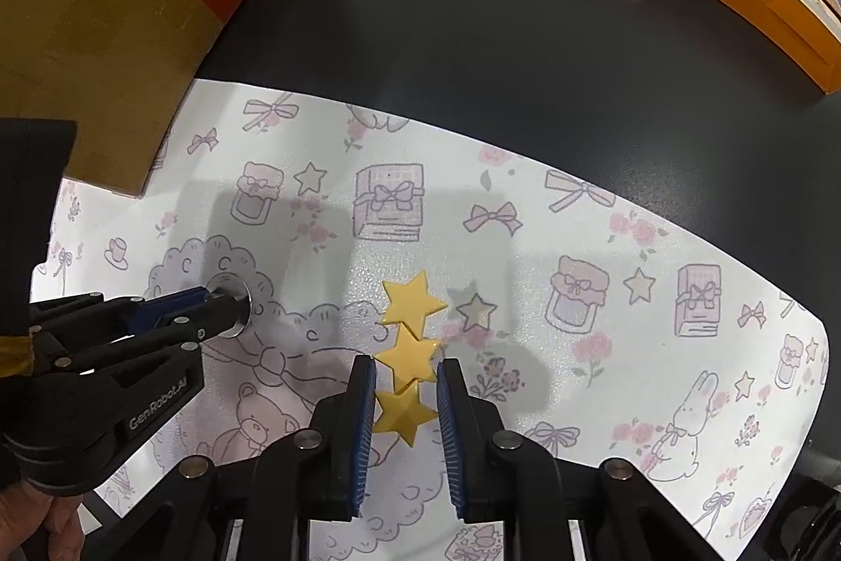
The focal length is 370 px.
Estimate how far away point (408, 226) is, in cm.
19.4
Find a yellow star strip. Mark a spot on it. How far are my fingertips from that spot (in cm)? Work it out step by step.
Where the fingertips would meet: at (405, 376), depth ≈ 12.9 cm
Yellow star strip: at (412, 303), depth ≈ 12.6 cm
Forward = object depth - fingertip depth = 12.6 - 12.9 = -0.3 cm
Right of the fingertips ≈ 0.2 cm
Down from the fingertips ≈ -2.6 cm
Total distance = √(forward² + right² + down²) = √((-0.3)² + 0.2² + (-2.6)²) = 2.6 cm
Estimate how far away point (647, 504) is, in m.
0.053
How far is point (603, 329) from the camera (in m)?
0.175
